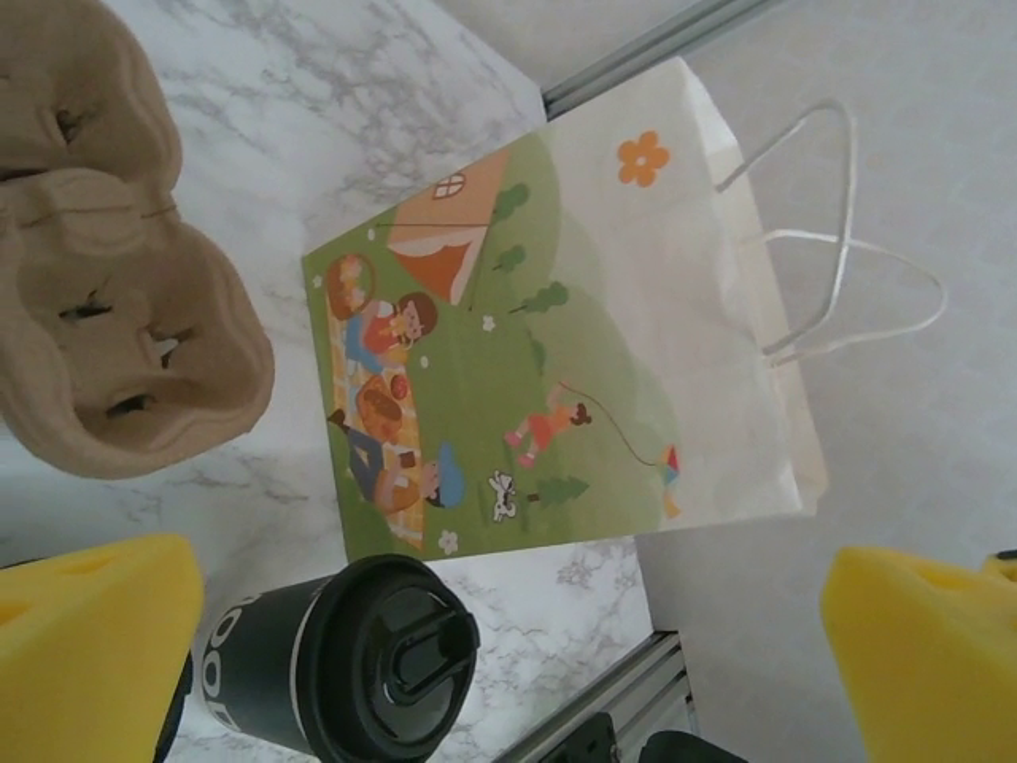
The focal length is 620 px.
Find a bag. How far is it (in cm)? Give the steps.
Location: (577, 293)
Edge pixels: (565, 116), (617, 534)
Size in pixels = √((617 − 565)² + (534 − 116)²) = 421 px
Actual size ≈ 20.9 cm
Depth = focal length × actual size / size in pixels = 620 × 20.9 / 421 = 30.8 cm
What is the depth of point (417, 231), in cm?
36.4
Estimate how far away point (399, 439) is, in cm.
37.3
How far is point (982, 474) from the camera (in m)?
0.604
